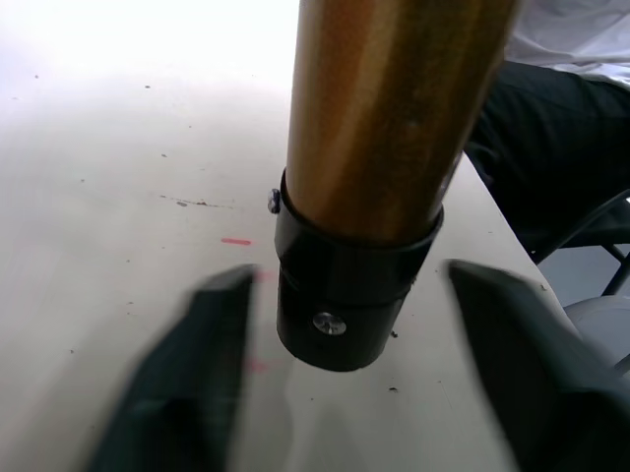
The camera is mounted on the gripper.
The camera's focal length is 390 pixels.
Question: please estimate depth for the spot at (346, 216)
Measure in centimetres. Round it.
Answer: 6 cm.

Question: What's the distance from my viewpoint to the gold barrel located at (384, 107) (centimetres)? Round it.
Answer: 5 cm.

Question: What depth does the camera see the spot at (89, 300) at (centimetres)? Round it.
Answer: 12 cm.

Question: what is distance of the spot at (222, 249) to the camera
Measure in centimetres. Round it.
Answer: 15 cm.

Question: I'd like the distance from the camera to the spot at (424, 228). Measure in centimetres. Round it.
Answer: 6 cm.

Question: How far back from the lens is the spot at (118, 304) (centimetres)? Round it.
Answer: 12 cm.

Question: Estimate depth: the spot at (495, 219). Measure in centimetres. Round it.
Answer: 20 cm.

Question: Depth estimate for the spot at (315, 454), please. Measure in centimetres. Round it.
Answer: 10 cm.

